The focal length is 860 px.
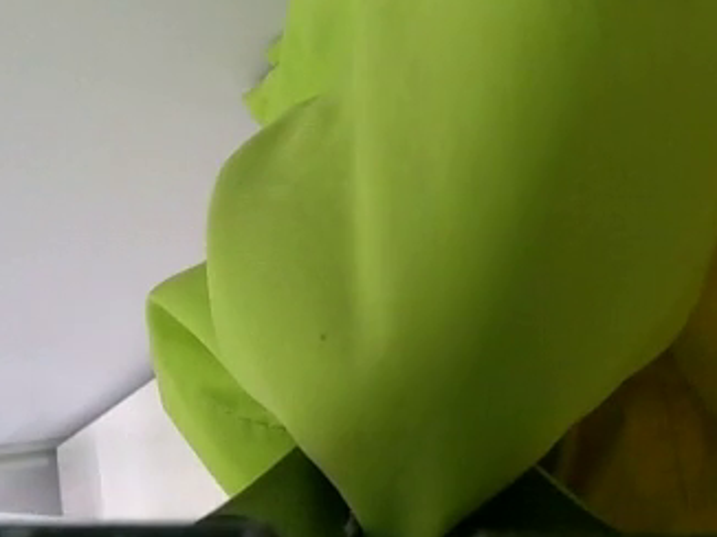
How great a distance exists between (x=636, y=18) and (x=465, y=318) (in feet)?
0.13

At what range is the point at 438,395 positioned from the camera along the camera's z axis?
0.289ft

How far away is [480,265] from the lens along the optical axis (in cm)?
9.1

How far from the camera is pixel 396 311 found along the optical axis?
9.1 centimetres

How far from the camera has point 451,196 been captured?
9.4 cm

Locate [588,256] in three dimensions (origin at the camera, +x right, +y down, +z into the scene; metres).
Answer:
(0.025, -0.001, 0.094)

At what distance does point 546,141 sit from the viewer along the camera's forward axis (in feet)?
0.31

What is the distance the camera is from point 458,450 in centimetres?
8.7

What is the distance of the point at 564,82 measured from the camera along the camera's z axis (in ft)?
0.31

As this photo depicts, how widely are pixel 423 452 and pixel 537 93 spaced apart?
0.04 metres

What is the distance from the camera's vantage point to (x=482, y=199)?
3.65 inches

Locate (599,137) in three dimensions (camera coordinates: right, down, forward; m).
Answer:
(0.027, -0.014, 0.094)

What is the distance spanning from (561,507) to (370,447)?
0.02 metres

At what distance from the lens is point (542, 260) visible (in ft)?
0.30

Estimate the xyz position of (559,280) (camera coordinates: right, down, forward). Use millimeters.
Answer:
(22, 1, 93)
